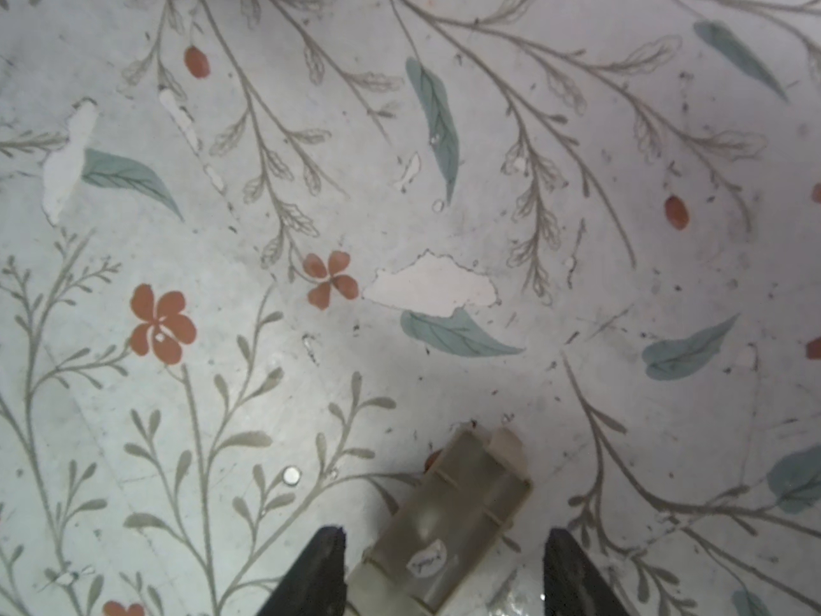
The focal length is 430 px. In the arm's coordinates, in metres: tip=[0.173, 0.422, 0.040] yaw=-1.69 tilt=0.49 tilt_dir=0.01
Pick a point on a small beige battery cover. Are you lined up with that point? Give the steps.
Small beige battery cover: pixel (436, 559)
Spot straight below the gripper: (442, 523)
Offset right in the picture ~ -0.002 m
Offset up in the picture ~ -0.009 m
Picture right, in the arm's axes = (cos(yaw), sin(yaw)) = (cos(-1.69), sin(-1.69)) = (-0.119, -0.993)
Picture up, in the arm's axes = (-sin(yaw), cos(yaw)) = (0.993, -0.119)
Move = offset right * picture right + offset up * picture up = -0.002 * (-0.119, -0.993) + (-0.009) * (0.993, -0.119) = (-0.009, 0.003) m
Goal = tip + move = (0.173, 0.422) + (-0.009, 0.003) = (0.164, 0.425) m
Length of the move = sqrt((-0.009)**2 + 0.003**2) = 0.009 m
Lined up (within 0.02 m)? 0.009 < 0.02, so yes
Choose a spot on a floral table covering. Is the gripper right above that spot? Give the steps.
Floral table covering: pixel (697, 236)
Spot straight below the gripper: (442, 523)
Offset right in the picture ~ 0.065 m
Offset up in the picture ~ 0.068 m
Picture right, in the arm's axes = (cos(yaw), sin(yaw)) = (cos(-1.69), sin(-1.69)) = (-0.119, -0.993)
Picture up, in the arm's axes = (-sin(yaw), cos(yaw)) = (0.993, -0.119)
Move = offset right * picture right + offset up * picture up = 0.065 * (-0.119, -0.993) + 0.068 * (0.993, -0.119) = (0.060, -0.073) m
Goal = tip + move = (0.173, 0.422) + (0.060, -0.073) = (0.233, 0.349) m
Length of the move = sqrt(0.060**2 + (-0.073)**2) = 0.094 m
Lined up (within 0.02 m)? 0.094 >= 0.02, so no
